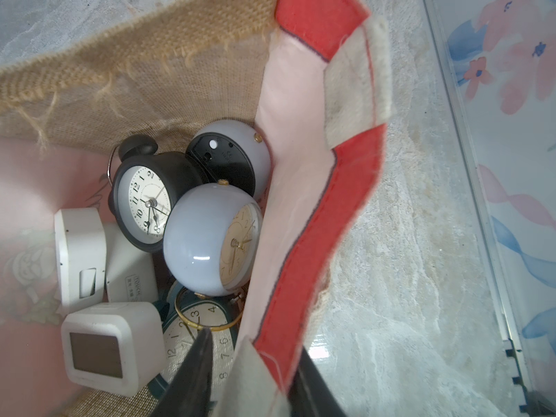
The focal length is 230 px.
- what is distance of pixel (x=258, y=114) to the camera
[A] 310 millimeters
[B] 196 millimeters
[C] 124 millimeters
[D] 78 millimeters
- [B]
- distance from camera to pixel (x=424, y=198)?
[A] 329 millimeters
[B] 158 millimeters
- [A]
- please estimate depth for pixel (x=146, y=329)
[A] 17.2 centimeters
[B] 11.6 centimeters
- [A]
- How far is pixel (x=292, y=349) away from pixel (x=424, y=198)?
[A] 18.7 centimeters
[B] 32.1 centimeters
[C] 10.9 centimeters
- [B]
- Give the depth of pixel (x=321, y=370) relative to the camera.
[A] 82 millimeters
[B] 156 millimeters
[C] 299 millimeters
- [C]
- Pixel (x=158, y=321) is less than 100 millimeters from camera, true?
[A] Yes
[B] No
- [B]
